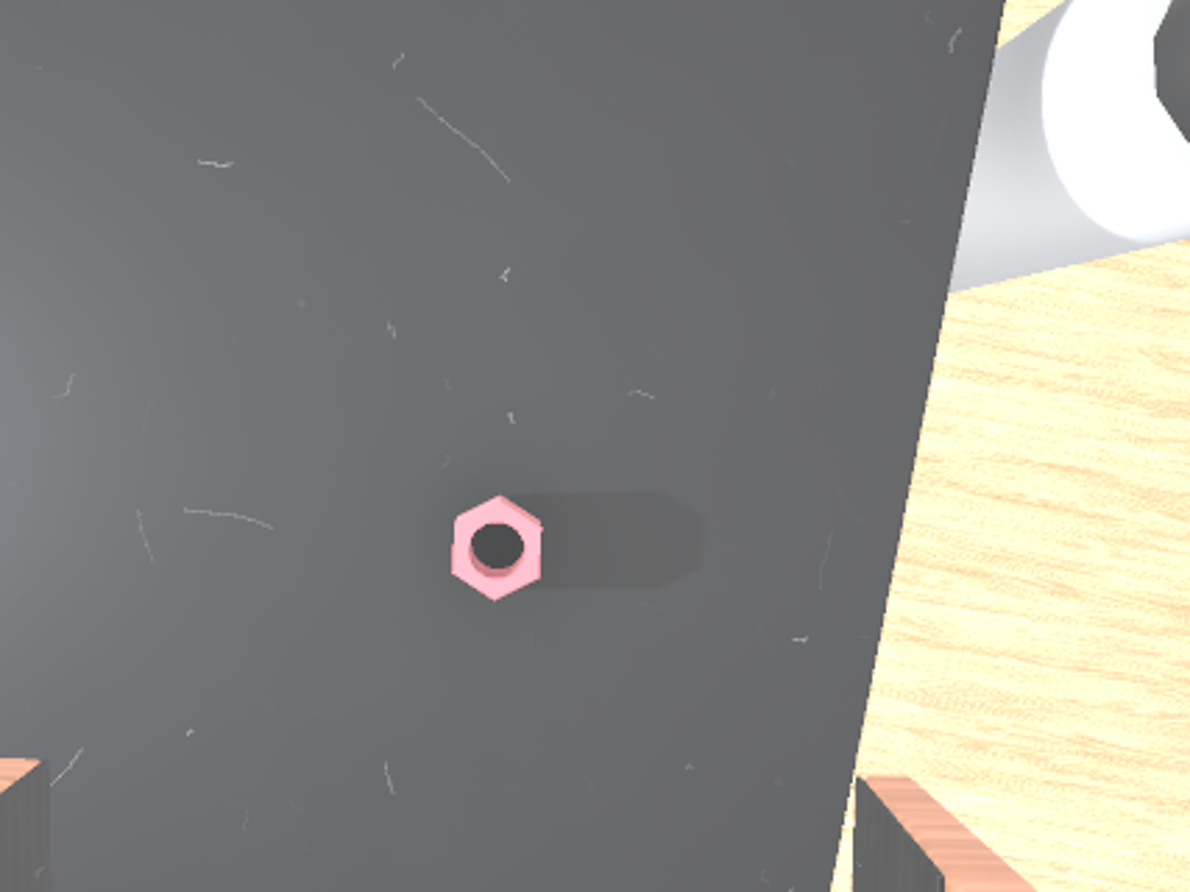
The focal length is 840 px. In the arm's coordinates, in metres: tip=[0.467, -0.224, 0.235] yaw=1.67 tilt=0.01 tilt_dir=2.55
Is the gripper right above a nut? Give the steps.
Nut: pixel (486, 575)
Where the gripper would land: (496, 558)
Gap right in the picture ≈ -0.002 m
Gap up in the picture ≈ -0.003 m
Picture right, in the arm's axes = (cos(yaw), sin(yaw)) = (cos(1.67), sin(1.67)) = (-0.099, 0.995)
Picture up, in the arm's axes = (-sin(yaw), cos(yaw)) = (-0.995, -0.099)
Move = gap right * picture right + gap up * picture up = -0.002 * (-0.099, 0.995) + (-0.003) * (-0.995, -0.099) = (0.003, -0.002) m
Target = tip + move = (0.467, -0.224) + (0.003, -0.002) = (0.470, -0.226) m
Length of the move = sqrt(0.003^2 + (-0.002)^2) = 0.004 m
Lined up (within 0.02 m)? 0.004 < 0.02, so yes
